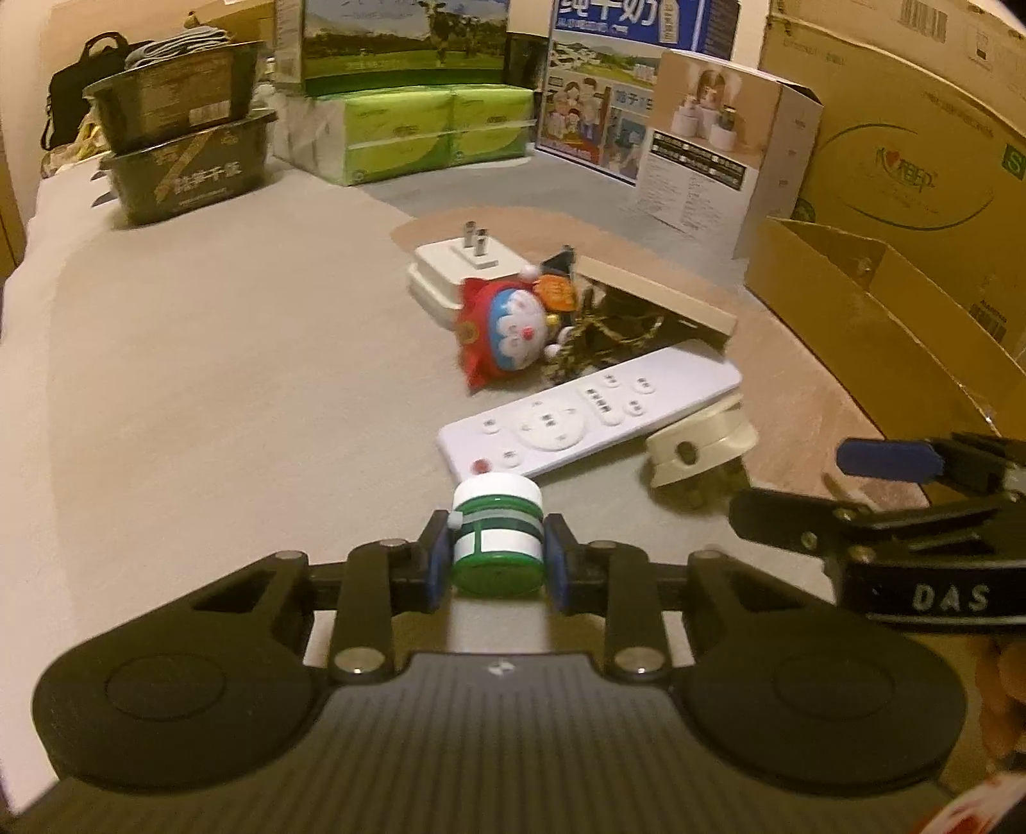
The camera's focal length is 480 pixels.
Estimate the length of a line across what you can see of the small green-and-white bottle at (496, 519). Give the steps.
Real span ≈ 4.2 cm
Edge pixels: (496, 471), (496, 598)
Apparent span = 598 - 471 = 127 px
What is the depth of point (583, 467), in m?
0.201
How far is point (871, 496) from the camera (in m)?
0.201
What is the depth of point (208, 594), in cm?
7.2
